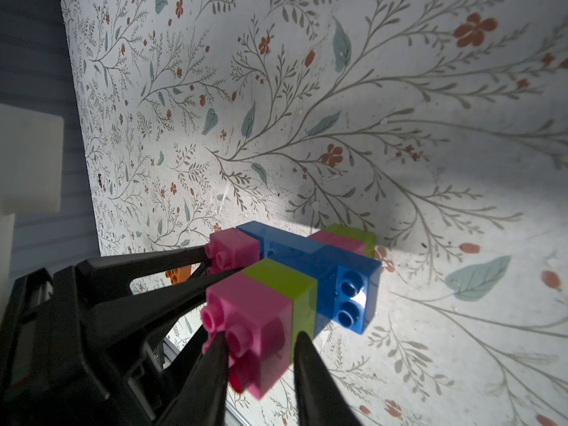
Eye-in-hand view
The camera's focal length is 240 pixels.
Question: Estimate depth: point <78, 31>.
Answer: Somewhere near 45.8 centimeters.

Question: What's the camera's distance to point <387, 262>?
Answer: 16.9 centimeters.

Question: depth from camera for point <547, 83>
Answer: The depth is 11.4 centimeters.

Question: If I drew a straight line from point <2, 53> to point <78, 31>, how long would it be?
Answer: About 18.5 centimeters, straight-line.

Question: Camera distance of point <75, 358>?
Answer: Roughly 7.1 centimeters from the viewpoint.

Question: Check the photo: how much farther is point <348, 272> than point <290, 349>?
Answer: Close to 2.1 centimeters.

